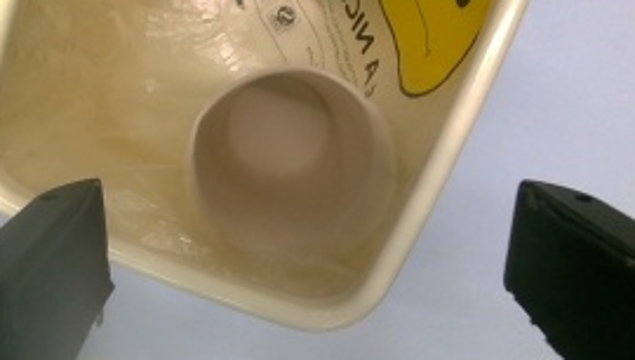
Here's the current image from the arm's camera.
The camera sees point (252, 158) at a depth of 11.3 in.
From the lens, point (553, 175) is about 13.3 in away.
Point (299, 24) and point (384, 95) sit about 3.3 in from each other.
The Euclidean distance from point (565, 36) to point (252, 158) measures 7.9 in.
Between point (15, 347) and point (553, 175), the distance is 13.1 in.
The depth of point (565, 36) is 12.6 in.
